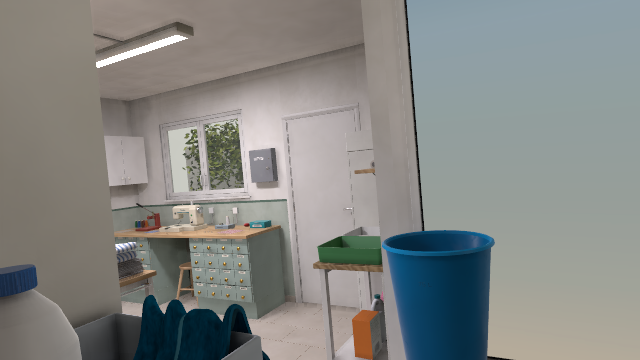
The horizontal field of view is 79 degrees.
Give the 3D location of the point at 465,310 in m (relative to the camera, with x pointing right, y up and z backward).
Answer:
(0.557, -0.499, -1.483)

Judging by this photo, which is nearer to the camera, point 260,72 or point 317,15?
point 317,15

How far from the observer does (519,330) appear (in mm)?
1771

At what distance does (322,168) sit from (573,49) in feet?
8.67

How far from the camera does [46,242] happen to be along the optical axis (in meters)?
0.56

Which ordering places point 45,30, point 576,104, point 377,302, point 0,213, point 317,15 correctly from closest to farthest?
point 0,213
point 45,30
point 576,104
point 377,302
point 317,15

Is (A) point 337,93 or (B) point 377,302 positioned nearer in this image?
(B) point 377,302

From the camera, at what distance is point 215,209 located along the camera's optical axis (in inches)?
186.23

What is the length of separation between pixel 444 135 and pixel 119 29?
2.48 meters

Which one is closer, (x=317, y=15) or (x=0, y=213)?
(x=0, y=213)

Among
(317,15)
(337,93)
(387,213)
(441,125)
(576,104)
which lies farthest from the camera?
(337,93)

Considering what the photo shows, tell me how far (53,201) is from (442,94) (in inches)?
66.11

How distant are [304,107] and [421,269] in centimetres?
283.5

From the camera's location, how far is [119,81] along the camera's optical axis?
4.31m

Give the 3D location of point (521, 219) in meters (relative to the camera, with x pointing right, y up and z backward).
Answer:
(0.903, -0.177, -1.736)

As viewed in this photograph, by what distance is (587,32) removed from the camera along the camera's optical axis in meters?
1.57

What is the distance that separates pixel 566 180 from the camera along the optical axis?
5.396 feet

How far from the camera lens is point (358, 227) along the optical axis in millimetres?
3040

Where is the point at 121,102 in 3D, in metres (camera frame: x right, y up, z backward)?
(-2.689, 1.050, -5.249)

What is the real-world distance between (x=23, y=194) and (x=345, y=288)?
12.039 feet

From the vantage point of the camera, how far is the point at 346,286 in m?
3.96

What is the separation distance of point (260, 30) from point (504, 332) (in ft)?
8.83

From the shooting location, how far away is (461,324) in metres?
1.49
